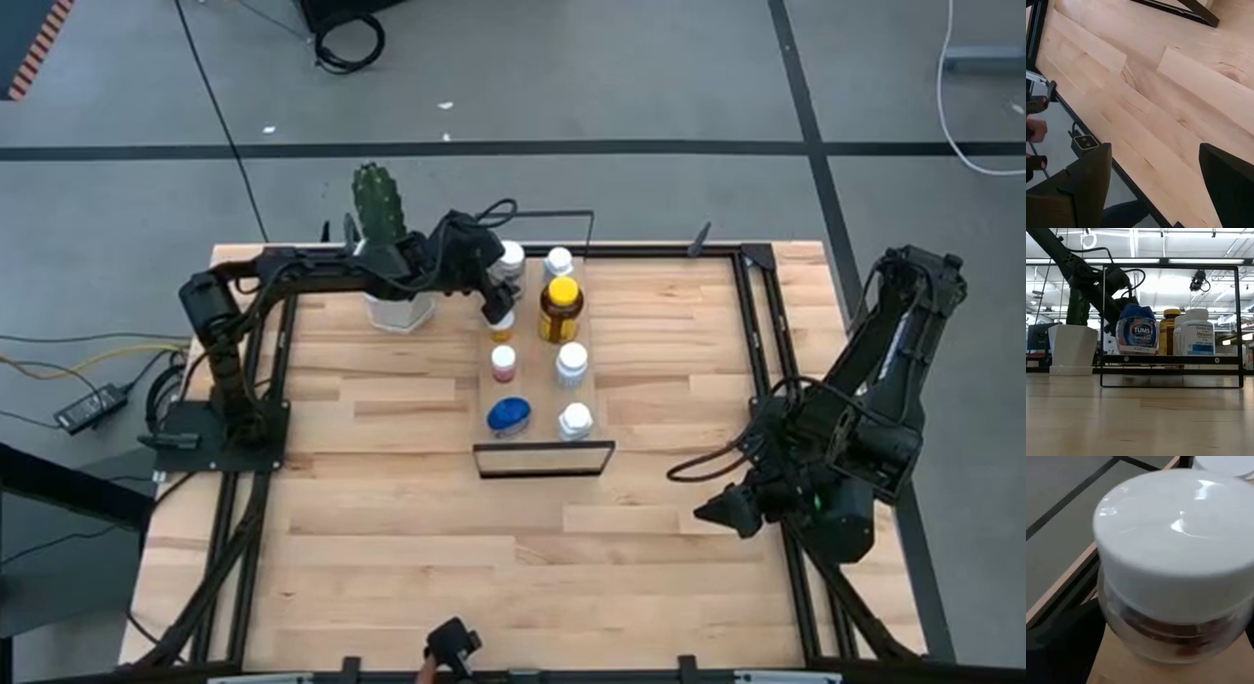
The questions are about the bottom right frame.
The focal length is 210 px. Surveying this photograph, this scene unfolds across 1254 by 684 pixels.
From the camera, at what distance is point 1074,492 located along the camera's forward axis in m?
1.64

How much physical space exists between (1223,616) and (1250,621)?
0.105 ft

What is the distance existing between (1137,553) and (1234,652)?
5.04 inches

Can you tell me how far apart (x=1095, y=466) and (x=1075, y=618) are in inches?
74.23

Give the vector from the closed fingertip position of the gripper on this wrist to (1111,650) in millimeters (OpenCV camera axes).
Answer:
(-41, 39, 45)

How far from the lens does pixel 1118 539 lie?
0.197 feet

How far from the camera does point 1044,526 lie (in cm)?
153.2

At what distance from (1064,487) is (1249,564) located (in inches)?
70.52

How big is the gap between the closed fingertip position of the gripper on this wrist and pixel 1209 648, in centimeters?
3.1

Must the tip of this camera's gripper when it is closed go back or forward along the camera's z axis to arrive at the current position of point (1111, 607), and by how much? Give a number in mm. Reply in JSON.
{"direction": "back", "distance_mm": 26}

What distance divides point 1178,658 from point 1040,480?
1.91m

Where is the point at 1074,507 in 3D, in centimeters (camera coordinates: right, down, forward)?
(-48.4, -46.5, 158.3)

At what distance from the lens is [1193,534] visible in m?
0.06

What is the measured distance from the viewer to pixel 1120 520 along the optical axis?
64 mm

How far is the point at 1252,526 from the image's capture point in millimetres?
59

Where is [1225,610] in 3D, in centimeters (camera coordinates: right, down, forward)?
(2.9, 1.4, 6.5)

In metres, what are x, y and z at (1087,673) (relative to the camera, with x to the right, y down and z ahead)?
(-0.021, 0.042, 0.084)

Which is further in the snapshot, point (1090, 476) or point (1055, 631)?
point (1090, 476)

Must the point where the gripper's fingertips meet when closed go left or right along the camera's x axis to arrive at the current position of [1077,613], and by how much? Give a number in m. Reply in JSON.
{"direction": "left", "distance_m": 0.045}

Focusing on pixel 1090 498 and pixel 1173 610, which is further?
pixel 1090 498

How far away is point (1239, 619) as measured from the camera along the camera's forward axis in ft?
0.25

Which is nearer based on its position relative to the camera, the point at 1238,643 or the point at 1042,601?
the point at 1238,643

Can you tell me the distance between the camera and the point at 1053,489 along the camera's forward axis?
5.312 feet

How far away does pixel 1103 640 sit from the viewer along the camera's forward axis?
15.6 cm

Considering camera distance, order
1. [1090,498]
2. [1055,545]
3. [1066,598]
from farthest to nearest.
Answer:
[1090,498] → [1055,545] → [1066,598]

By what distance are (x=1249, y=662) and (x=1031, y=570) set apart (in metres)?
1.43

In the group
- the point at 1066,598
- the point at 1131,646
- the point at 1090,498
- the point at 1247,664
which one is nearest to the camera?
the point at 1131,646
